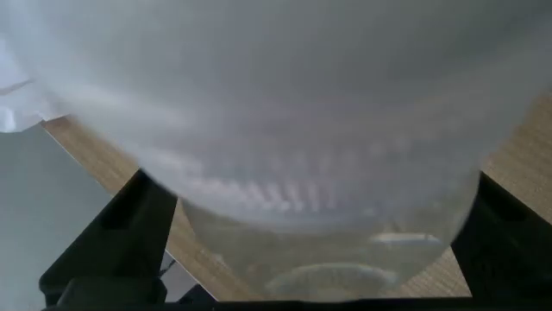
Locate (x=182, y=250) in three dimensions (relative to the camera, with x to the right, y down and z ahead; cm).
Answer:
(-6.9, 7.2, 20.8)

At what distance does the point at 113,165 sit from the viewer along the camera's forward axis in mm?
236

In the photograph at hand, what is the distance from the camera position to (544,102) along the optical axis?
0.190 meters

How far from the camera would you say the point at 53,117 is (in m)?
0.246

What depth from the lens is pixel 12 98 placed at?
0.782ft

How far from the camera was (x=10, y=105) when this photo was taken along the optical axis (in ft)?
0.784

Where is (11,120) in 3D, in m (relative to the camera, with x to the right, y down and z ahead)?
(-0.231, -0.029, 0.244)

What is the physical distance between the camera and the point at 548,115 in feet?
0.613

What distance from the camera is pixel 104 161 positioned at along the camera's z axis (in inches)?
9.37

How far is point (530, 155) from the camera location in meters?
0.182

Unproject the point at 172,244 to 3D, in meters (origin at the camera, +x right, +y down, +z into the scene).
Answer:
(-0.077, 0.068, 0.209)

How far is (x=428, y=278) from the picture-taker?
175 millimetres
